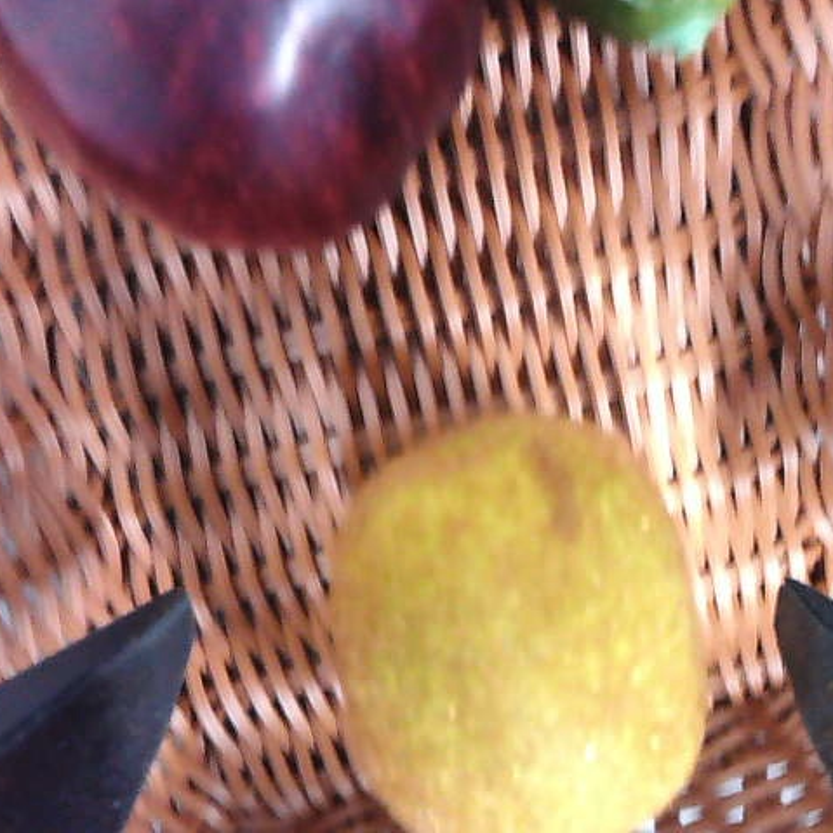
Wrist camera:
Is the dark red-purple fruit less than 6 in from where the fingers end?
Yes.
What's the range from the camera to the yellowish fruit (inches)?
Along the camera's viewing axis, the yellowish fruit is 4.2 in out.
